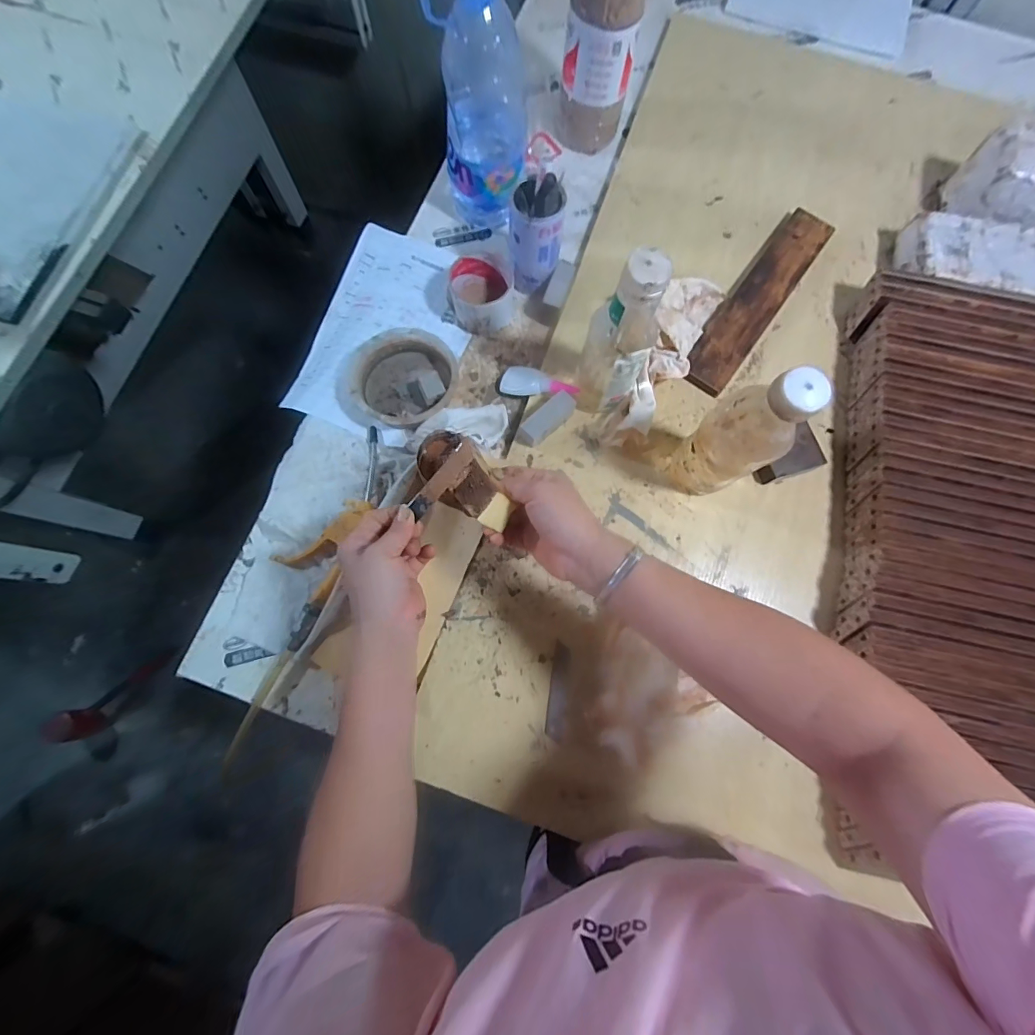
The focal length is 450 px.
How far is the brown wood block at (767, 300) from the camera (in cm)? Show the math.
Edge pixels: (813, 215), (694, 385)
True size ≈ 27.3 cm
Size in pixels = √((813 - 694)² + (385 - 215)²) = 208 px
Distance = focal length × true size / size in pixels = 450 × 27.3 / 208 = 59.1 cm
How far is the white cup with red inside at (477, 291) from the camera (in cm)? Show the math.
Edge pixels: (481, 257), (482, 335)
True size ≈ 10.1 cm
Size in pixels = √((482 - 481)² + (335 - 257)²) = 78 px
Distance = focal length × true size / size in pixels = 450 × 10.1 / 78 = 58.3 cm
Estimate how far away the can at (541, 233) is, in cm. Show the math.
Edge pixels: (543, 172), (527, 295)
True size ≈ 14.8 cm
Size in pixels = √((543 - 527)² + (295 - 172)²) = 124 px
Distance = focal length × true size / size in pixels = 450 × 14.8 / 124 = 53.7 cm
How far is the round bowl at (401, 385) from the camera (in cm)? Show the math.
Edge pixels: (346, 379), (457, 379)
True size ≈ 13.7 cm
Size in pixels = 457 - 346 = 111 px
Distance = focal length × true size / size in pixels = 450 × 13.7 / 111 = 55.5 cm
